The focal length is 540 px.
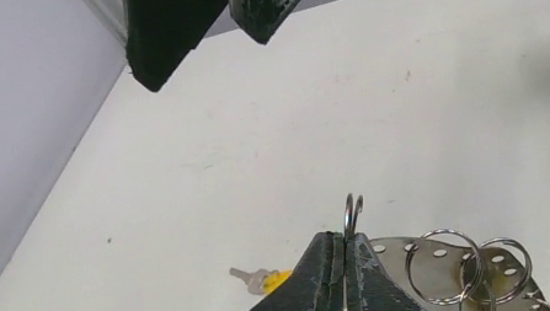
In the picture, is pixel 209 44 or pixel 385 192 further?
pixel 209 44

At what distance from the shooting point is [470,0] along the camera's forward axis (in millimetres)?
626

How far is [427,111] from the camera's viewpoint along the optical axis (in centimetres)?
54.1

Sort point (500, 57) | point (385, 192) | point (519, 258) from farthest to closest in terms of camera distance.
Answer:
point (500, 57) → point (385, 192) → point (519, 258)

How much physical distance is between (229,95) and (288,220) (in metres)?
0.27

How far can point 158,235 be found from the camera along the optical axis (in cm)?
62.4

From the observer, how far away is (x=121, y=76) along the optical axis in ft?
3.13

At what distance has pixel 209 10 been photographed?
262 mm

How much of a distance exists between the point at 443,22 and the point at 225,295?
398 mm

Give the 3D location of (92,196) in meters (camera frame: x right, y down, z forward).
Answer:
(-0.238, 0.055, 0.746)

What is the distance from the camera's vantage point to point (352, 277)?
0.11 m

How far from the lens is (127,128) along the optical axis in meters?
0.83

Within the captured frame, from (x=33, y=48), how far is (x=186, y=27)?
26.52 inches

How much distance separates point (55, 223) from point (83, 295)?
6.38 inches

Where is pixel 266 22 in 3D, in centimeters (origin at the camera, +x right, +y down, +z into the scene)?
(-0.2, -4.1, 16.8)

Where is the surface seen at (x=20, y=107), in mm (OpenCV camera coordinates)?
(-354, -66, 811)

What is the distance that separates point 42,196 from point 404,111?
542 mm

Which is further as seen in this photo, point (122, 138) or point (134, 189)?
point (122, 138)

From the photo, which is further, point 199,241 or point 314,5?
point 314,5

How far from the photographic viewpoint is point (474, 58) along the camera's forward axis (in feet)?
1.83

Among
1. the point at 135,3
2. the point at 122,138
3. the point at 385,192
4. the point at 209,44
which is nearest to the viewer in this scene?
the point at 135,3

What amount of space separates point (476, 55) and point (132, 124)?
1.652 ft

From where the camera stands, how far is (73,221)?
0.73 meters
